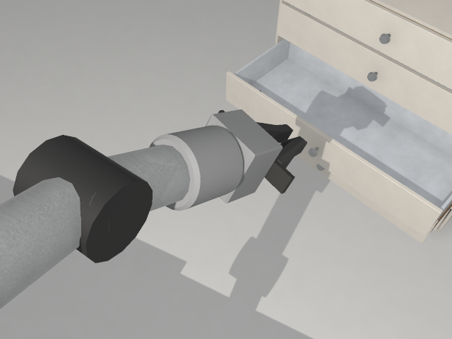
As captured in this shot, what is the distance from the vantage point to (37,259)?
0.755ft

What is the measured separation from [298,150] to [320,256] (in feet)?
3.77

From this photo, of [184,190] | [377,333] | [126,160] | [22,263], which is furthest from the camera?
[377,333]

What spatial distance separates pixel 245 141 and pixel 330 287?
1.20 metres

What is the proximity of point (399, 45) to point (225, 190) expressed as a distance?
1066 mm

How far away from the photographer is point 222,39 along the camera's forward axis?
219.9 centimetres

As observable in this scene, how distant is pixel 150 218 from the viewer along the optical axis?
63.16 inches

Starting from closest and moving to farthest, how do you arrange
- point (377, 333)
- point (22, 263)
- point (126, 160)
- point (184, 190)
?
point (22, 263) < point (126, 160) < point (184, 190) < point (377, 333)

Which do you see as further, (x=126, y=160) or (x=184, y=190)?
(x=184, y=190)

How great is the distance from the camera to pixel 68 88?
6.524 feet

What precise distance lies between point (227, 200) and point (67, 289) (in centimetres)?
121.6

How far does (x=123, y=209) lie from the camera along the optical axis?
27.4cm

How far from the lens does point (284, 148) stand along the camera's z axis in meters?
0.43

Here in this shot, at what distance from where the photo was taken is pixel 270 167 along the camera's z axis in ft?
1.32

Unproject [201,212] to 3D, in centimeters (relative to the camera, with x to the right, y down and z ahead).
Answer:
(-8.3, 14.6, 162.1)

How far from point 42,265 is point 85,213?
1.41 inches

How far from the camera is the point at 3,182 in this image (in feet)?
5.55

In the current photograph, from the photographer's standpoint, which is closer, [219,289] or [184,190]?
[184,190]

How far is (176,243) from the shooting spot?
5.077ft

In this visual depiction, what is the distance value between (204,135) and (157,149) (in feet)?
0.13

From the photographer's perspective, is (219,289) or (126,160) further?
(219,289)

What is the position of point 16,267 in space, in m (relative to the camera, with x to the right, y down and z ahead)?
(-0.096, 0.045, 0.218)

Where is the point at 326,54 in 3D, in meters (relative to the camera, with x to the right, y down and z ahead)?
(0.310, -0.354, 1.462)
